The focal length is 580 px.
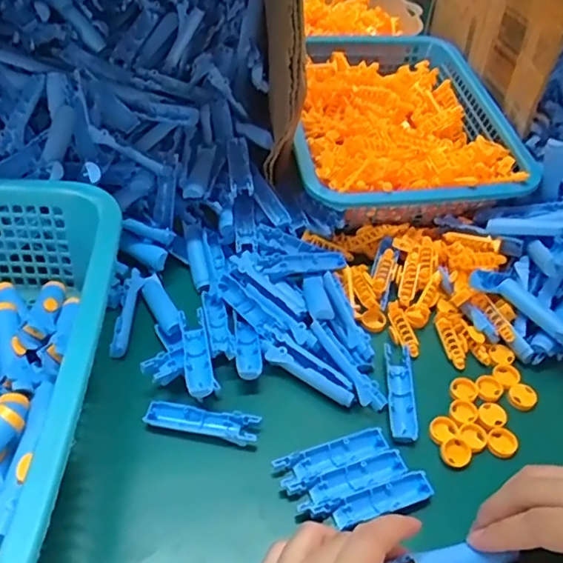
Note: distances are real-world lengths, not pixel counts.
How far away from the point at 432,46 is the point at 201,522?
563 millimetres

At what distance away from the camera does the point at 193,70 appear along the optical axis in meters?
0.57

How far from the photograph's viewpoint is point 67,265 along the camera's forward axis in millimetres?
466

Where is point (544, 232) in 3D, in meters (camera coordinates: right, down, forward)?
(0.213, -0.039, 0.468)

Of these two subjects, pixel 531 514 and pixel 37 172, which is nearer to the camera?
pixel 531 514

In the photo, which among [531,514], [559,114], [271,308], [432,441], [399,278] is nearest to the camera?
[531,514]

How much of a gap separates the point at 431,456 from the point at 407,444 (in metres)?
0.02

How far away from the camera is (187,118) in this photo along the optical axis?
49.8 centimetres

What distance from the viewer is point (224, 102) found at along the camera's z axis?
54.5 centimetres

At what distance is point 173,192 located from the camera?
0.50 meters

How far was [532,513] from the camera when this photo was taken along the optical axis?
31.6 centimetres

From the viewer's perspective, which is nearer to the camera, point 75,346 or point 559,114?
point 75,346

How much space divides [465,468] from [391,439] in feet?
0.17

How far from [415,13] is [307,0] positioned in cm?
14.3

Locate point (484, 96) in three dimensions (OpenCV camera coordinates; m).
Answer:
(0.209, -0.190, 0.593)

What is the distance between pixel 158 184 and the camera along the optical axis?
19.60 inches

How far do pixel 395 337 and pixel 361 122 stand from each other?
222 millimetres

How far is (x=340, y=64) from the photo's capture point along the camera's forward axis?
25.34 inches

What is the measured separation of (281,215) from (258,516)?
25.1 cm

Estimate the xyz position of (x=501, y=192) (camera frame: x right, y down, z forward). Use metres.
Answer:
(0.189, -0.076, 0.495)

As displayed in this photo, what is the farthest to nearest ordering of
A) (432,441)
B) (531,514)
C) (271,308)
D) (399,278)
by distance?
1. (399,278)
2. (271,308)
3. (432,441)
4. (531,514)

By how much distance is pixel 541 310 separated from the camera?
0.45 m

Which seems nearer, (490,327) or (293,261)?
(490,327)
